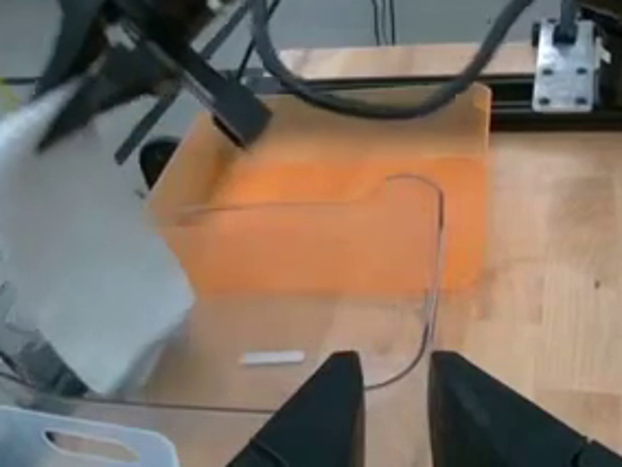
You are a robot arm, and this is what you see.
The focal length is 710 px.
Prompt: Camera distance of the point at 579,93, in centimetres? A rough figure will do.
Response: 62 cm

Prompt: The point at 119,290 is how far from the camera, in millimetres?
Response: 440 mm

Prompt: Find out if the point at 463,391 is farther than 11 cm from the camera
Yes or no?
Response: no

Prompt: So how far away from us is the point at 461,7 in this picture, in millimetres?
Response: 2848 mm

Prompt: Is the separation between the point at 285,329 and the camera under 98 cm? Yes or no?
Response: yes

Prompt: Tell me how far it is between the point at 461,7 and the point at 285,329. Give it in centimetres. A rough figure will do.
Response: 262 cm

